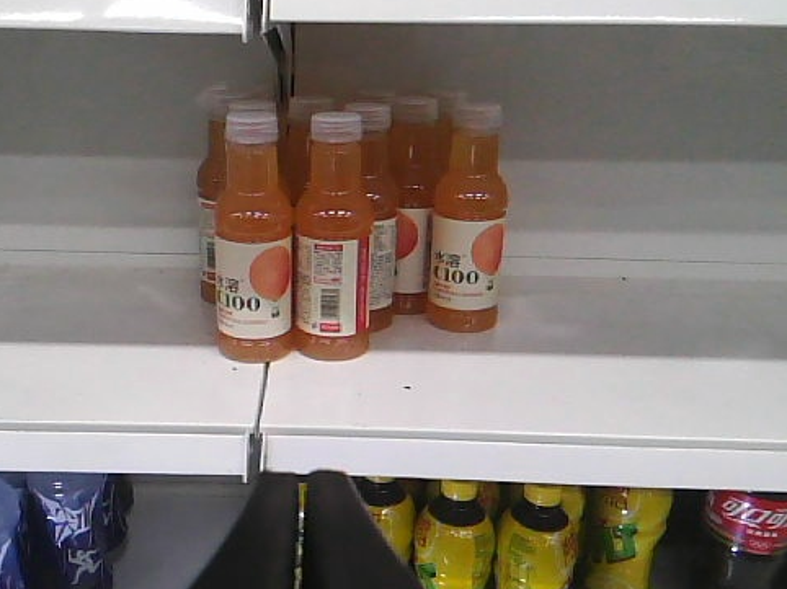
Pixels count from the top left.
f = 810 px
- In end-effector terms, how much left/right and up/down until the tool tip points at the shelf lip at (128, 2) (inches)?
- 3.6 inches left, 3.1 inches up
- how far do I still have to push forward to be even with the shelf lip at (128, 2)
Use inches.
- roughly 15.2 inches
